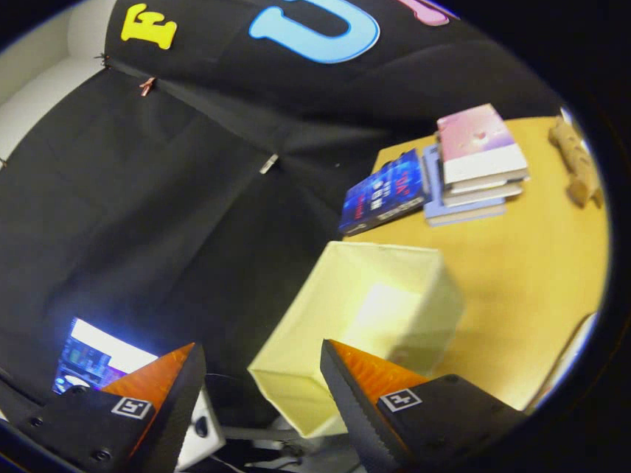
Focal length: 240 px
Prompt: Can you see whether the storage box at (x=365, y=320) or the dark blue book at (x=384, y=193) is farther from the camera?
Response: My answer is the dark blue book.

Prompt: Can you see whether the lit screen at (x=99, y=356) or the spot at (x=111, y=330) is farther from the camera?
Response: My answer is the spot at (x=111, y=330).

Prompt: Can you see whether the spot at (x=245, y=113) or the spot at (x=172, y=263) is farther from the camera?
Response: My answer is the spot at (x=245, y=113).

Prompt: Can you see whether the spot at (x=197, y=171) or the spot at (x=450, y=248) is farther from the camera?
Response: My answer is the spot at (x=197, y=171).

